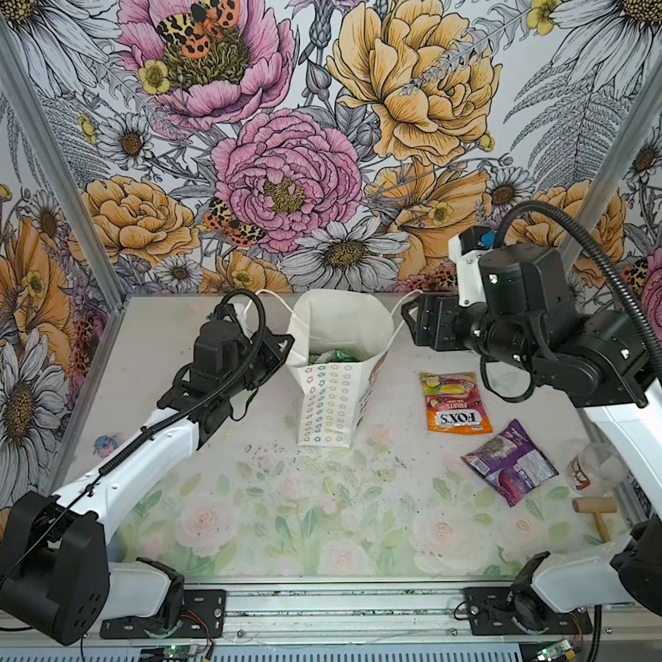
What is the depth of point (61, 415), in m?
1.019
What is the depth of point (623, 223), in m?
0.969
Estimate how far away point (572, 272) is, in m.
1.157
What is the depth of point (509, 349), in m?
0.454
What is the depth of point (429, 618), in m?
0.770
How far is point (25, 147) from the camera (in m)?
0.885
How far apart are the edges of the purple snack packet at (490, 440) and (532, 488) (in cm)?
11.5
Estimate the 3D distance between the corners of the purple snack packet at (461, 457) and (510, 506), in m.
0.125
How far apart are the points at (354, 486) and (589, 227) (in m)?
0.817
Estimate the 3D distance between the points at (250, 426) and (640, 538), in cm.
70.3
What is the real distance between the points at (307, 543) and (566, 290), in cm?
64.4
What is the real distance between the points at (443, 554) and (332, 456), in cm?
27.6
